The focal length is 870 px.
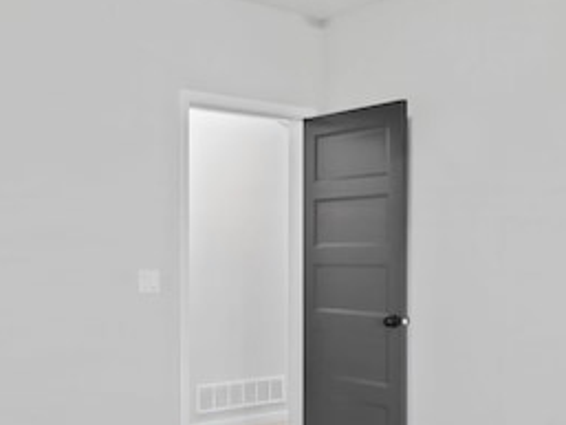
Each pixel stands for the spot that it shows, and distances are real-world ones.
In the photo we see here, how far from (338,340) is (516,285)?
112 centimetres

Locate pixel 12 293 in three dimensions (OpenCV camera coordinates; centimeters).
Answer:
(-121, 37, 392)

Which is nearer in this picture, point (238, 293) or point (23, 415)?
point (23, 415)

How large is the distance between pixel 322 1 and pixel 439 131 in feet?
3.24

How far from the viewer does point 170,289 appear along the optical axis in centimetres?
442

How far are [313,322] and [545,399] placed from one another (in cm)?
144

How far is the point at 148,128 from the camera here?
14.4 ft

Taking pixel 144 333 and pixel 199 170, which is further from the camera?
pixel 199 170

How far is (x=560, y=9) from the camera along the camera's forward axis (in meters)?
3.95

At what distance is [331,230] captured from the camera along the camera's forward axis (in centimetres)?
483

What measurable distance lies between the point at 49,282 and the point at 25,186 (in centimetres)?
46

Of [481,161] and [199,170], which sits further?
[199,170]

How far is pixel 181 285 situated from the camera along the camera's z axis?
446cm

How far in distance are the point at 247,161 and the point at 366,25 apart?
73.7 inches

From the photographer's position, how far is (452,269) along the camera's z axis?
435cm

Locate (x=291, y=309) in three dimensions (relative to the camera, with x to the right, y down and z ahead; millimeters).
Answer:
(55, 572, 5084)

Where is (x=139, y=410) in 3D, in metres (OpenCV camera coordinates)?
(-0.71, 0.98, 4.28)

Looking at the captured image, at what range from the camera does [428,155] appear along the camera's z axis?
451 centimetres

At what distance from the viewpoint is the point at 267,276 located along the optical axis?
6.55m

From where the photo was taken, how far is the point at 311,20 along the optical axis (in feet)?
16.8

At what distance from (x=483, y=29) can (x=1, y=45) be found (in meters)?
2.27
